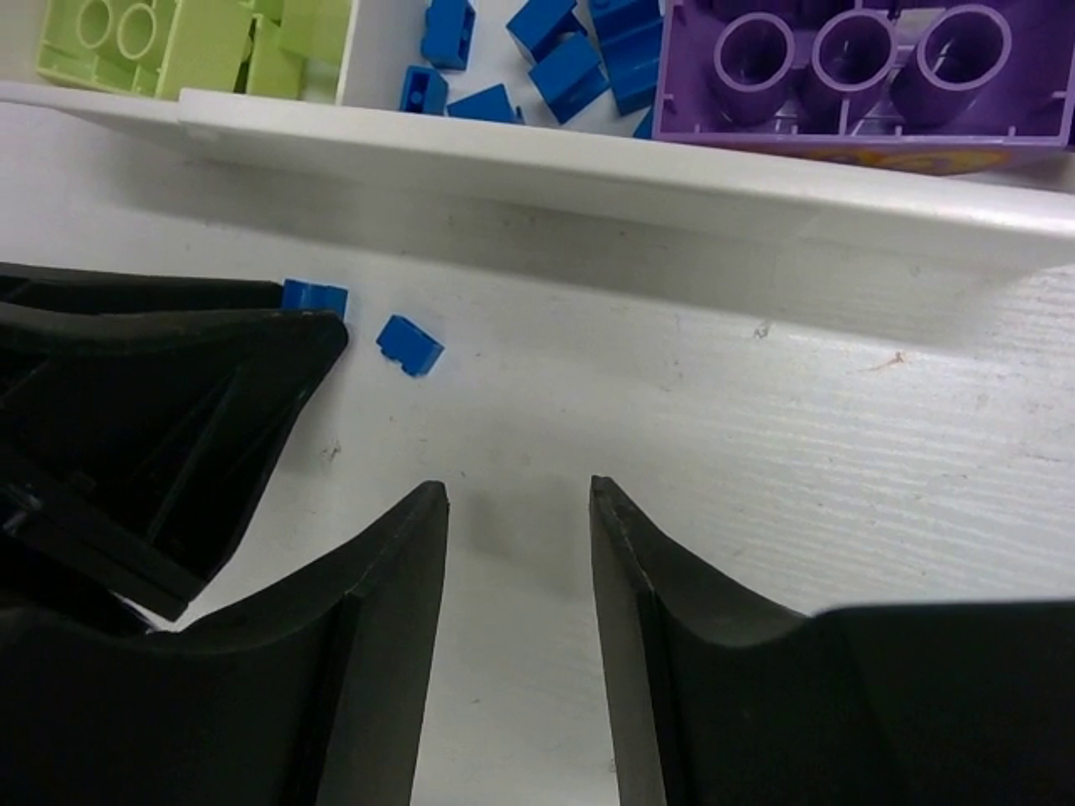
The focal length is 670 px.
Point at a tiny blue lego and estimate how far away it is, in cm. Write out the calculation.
Pixel: (445, 46)
Opposite edges: (426, 30), (470, 37)
Apparent size = √((470 − 426)² + (37 − 30)²) = 45 px
Actual size ≈ 1.2 cm
Depth = focal length × actual size ÷ apparent size = 670 × 1.2 ÷ 45 = 17.9 cm
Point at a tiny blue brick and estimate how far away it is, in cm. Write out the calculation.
Pixel: (405, 343)
Opposite edges: (384, 329), (432, 365)
Apparent size = √((432 − 384)² + (365 − 329)²) = 60 px
Actual size ≈ 1.8 cm
Depth = focal length × actual size ÷ apparent size = 670 × 1.8 ÷ 60 = 20.1 cm
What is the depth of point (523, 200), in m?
0.176
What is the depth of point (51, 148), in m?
0.223
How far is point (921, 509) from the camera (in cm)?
16.1
